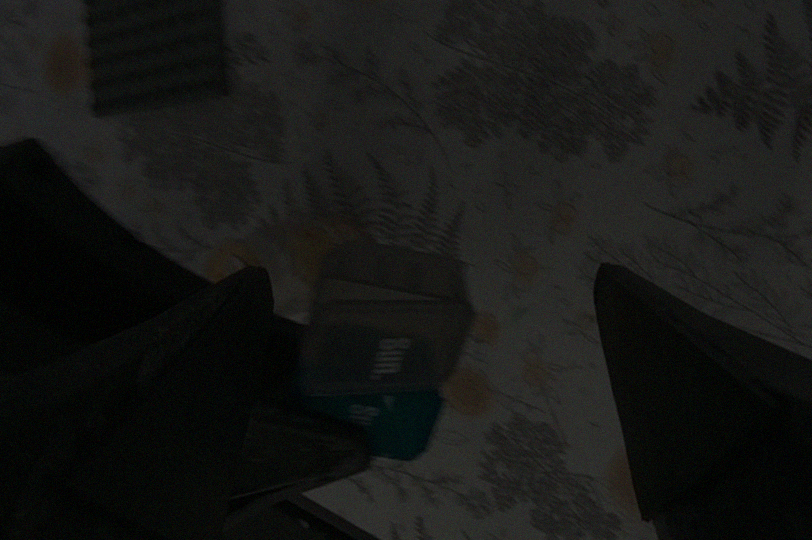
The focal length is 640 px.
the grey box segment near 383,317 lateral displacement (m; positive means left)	0.011
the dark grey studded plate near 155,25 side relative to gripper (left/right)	left
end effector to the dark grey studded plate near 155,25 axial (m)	0.301
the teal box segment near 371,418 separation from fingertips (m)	0.045
